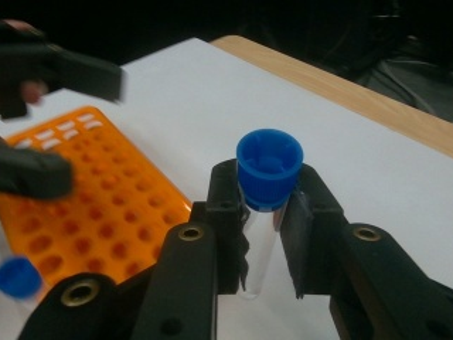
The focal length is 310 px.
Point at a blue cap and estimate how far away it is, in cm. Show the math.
Pixel: (269, 150)
Edges: (269, 129), (269, 208)
Apparent size = 208 - 129 = 79 px
Real size ~ 1.8 cm
Distance = focal length * real size / apparent size = 310 * 1.8 / 79 = 7.1 cm
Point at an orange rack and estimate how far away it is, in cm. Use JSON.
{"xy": [96, 230], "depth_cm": 23.4}
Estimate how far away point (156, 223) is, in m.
0.237
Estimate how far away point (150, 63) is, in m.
0.532
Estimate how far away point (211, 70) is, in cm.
50.4
